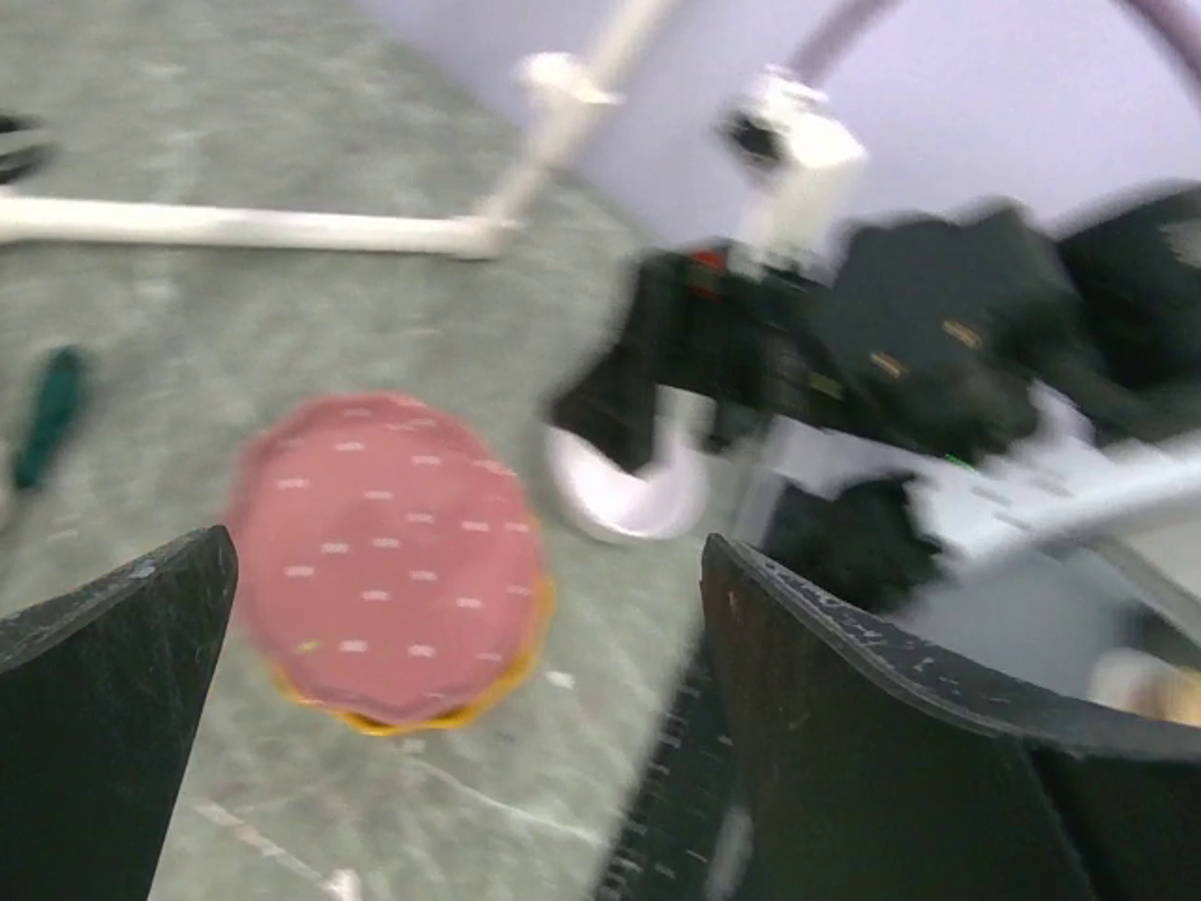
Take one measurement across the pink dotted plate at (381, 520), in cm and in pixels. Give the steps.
Real span ≈ 19.4 cm
Opposite edges: (366, 394), (407, 722)
Span in pixels = √((407 − 366)² + (722 − 394)²) = 331 px
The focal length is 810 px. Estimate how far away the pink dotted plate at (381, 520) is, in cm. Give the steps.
Distance = focal length × real span ÷ span in pixels = 810 × 19.4 ÷ 331 = 47.5 cm
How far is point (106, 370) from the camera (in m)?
0.490
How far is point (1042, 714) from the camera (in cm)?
7.1
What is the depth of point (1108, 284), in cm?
28.4
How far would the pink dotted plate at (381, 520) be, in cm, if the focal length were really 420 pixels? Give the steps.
Distance = focal length × real span ÷ span in pixels = 420 × 19.4 ÷ 331 = 24.6 cm
